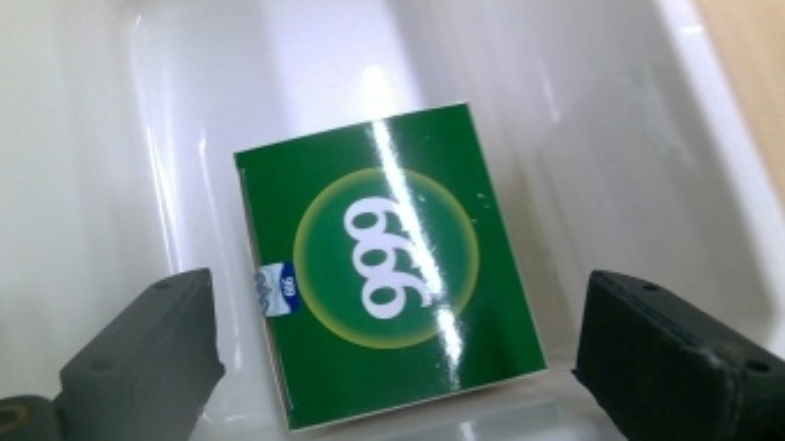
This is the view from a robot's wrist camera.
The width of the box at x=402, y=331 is 7.3 cm.
